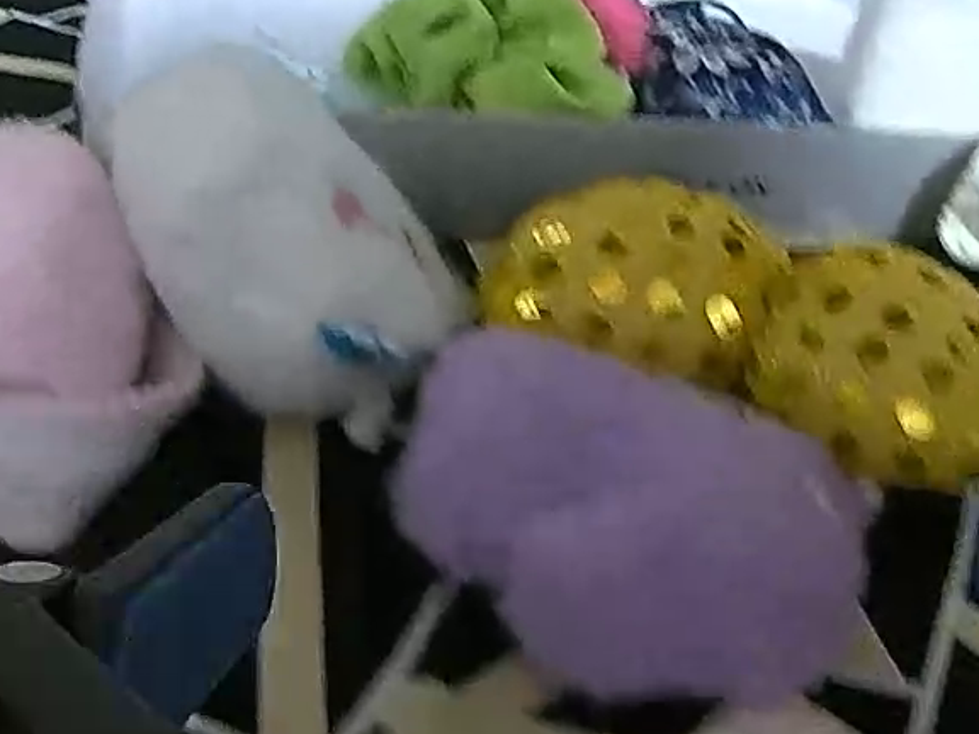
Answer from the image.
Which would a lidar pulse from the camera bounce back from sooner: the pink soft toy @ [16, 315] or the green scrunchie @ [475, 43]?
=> the pink soft toy
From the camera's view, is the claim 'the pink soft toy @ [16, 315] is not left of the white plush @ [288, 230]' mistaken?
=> yes
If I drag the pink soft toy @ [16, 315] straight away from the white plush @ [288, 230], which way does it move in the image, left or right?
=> left
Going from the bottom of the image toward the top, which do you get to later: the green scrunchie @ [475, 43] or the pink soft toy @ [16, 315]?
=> the green scrunchie
